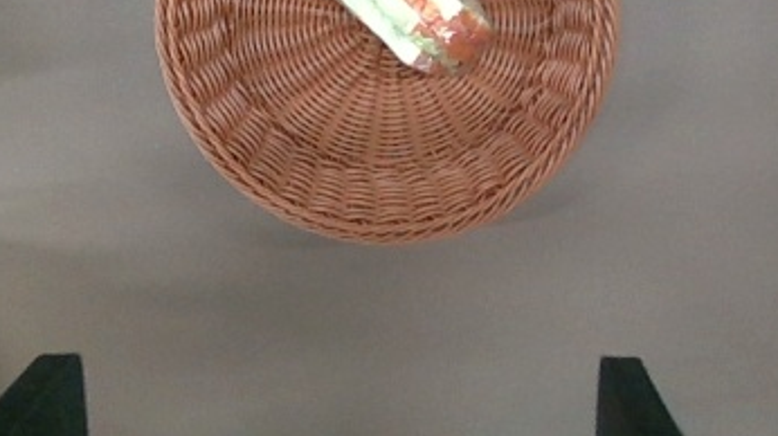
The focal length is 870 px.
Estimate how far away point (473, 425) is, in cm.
66.6
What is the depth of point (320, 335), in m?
0.651
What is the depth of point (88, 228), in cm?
63.6
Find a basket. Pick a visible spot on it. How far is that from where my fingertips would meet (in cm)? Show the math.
Where the fingertips would meet: at (348, 369), depth ≈ 16.3 cm
Basket: at (365, 147), depth ≈ 60.9 cm
Ahead = object depth - fingertip depth = 60.9 - 16.3 = 44.6 cm
Right of the fingertips ≈ -2.1 cm
Down from the fingertips ≈ -1.3 cm
Straight-line distance = √(ahead² + right² + down²) = √(44.6² + (-2.1)² + (-1.3)²) = 44.7 cm
